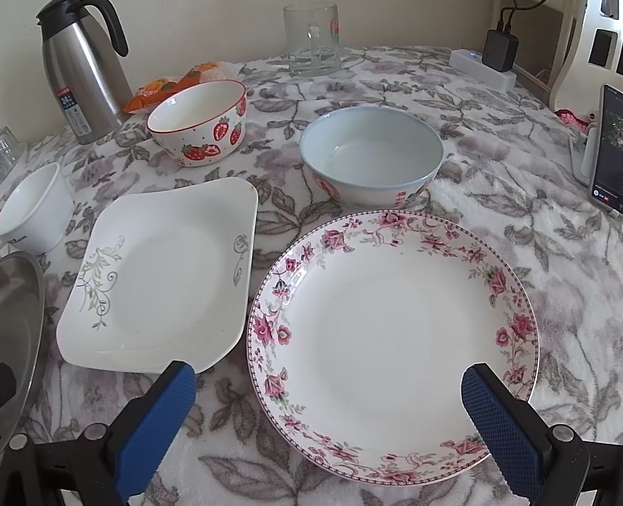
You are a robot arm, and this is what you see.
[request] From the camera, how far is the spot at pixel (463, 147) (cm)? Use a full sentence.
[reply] Along the camera's viewing axis, the spot at pixel (463, 147) is 30.8 centimeters out.
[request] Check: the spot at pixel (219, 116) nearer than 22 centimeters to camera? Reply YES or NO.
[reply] NO
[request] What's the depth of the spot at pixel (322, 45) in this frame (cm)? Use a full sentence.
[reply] The camera sees the spot at pixel (322, 45) at a depth of 39.6 centimeters.
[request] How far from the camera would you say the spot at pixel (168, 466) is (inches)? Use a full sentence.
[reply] The camera is separated from the spot at pixel (168, 466) by 6.2 inches.
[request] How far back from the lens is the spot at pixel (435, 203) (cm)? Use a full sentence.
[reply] The spot at pixel (435, 203) lies at roughly 26.2 centimeters from the camera.
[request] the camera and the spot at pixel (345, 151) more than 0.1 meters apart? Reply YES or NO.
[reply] YES
